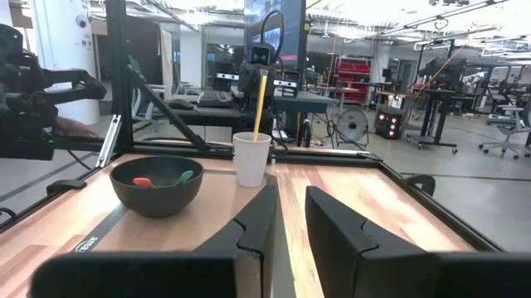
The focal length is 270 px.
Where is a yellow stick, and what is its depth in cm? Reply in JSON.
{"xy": [264, 77], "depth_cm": 50.8}
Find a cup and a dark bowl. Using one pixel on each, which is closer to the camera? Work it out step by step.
Cup: pixel (251, 150), depth ≈ 56.3 cm
Dark bowl: pixel (159, 201), depth ≈ 41.0 cm
Comparison: 41.0 < 56.3
Closer to the camera: dark bowl
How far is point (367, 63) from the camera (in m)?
5.41
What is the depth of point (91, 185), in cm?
55.0
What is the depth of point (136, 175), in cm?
48.9
